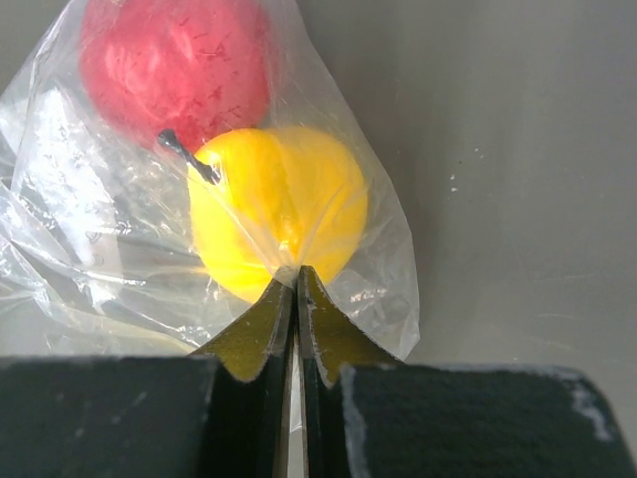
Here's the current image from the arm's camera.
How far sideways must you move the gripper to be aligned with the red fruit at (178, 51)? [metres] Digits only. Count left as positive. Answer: 0.046
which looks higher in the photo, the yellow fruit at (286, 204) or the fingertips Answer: the yellow fruit at (286, 204)
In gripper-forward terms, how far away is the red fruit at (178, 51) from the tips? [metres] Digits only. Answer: 0.076
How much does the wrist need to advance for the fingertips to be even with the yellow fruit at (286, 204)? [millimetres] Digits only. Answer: 21
